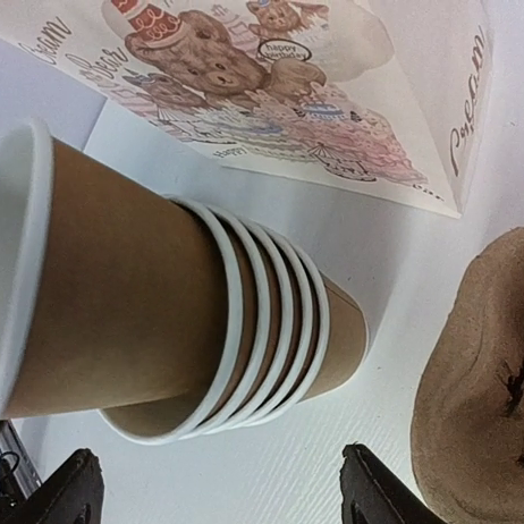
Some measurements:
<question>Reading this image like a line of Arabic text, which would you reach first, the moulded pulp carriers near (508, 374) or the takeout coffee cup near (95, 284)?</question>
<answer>the moulded pulp carriers</answer>
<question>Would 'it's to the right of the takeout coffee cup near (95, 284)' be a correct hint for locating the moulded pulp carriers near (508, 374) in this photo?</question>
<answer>yes</answer>
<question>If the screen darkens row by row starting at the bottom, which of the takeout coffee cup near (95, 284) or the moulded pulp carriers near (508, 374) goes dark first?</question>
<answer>the moulded pulp carriers</answer>
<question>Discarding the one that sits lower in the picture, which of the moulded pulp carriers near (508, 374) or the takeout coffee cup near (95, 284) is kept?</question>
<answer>the takeout coffee cup</answer>
